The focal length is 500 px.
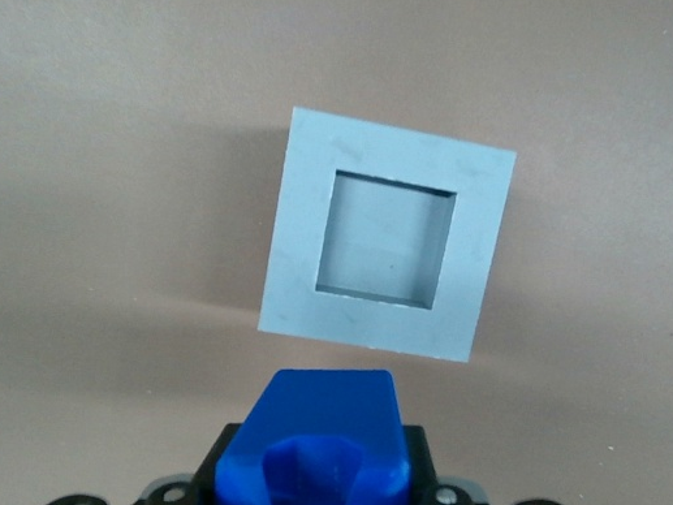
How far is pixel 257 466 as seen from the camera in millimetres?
120

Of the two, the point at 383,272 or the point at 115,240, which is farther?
the point at 115,240

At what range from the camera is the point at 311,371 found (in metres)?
0.193

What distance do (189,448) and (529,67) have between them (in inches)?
11.45

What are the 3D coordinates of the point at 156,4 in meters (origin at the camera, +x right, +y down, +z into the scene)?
(-0.090, -0.125, 0.259)

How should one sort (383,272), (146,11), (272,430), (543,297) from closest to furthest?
(272,430)
(383,272)
(146,11)
(543,297)

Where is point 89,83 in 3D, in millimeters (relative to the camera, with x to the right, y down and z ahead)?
(-126, -86, 264)

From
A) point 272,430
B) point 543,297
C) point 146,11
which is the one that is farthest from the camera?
point 543,297

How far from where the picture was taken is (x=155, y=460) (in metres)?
0.296

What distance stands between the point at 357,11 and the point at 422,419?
23.4 cm

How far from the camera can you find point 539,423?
0.303 m

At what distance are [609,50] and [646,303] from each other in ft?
0.493

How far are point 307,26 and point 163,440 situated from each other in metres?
0.245

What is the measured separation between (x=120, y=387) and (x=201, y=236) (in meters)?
0.099

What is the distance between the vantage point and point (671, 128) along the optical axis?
279 millimetres

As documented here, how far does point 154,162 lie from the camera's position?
271mm

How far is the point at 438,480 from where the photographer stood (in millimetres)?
113

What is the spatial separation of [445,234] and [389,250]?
25 mm

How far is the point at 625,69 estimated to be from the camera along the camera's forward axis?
0.896 ft

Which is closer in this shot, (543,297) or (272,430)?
(272,430)

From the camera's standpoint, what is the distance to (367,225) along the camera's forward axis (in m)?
0.211

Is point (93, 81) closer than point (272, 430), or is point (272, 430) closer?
point (272, 430)

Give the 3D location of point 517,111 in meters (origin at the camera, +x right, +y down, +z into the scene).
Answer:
(0.100, -0.078, 0.274)
